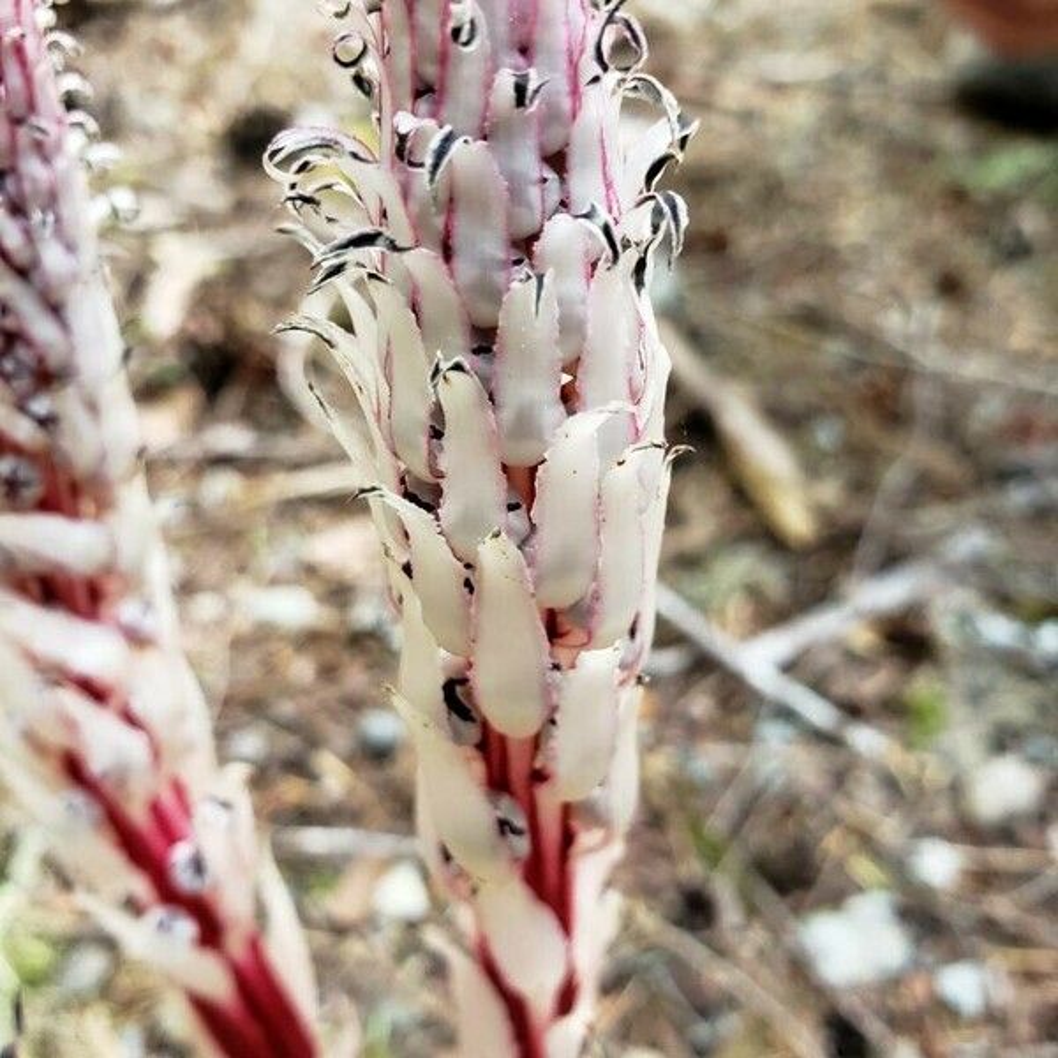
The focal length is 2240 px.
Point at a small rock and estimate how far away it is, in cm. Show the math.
Pixel: (857, 942)
Endpoints: (803, 946), (910, 937)
Size in the image = √((910 - 803)² + (946 - 937)²) = 107 px
True size ≈ 2.5 cm
Distance from the camera = focal length · true size / size in the image = 2240 · 2.5 / 107 = 52.3 cm
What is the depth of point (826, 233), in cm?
72.2
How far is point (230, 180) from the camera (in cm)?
71.9
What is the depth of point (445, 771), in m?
0.36
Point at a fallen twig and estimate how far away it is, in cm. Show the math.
Pixel: (864, 603)
Endpoints: (746, 662), (986, 542)
Size in the image = √((986 - 746)² + (662 - 542)²) = 268 px
True size ≈ 7.0 cm
Distance from the camera = focal length · true size / size in the image = 2240 · 7.0 / 268 = 58.5 cm
